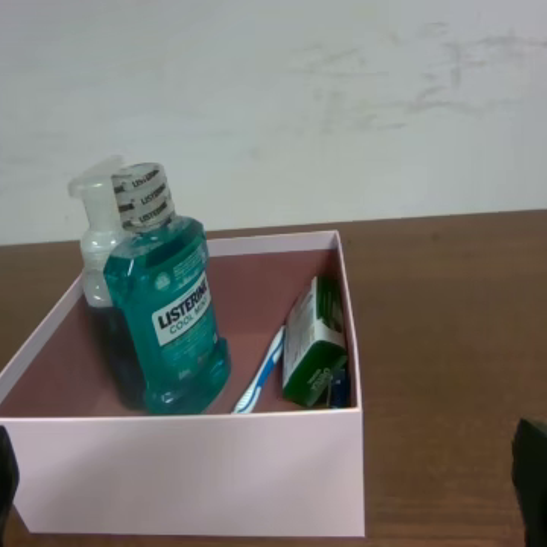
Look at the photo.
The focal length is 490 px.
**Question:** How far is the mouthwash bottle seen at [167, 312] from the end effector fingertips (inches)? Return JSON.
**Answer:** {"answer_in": 8.5}

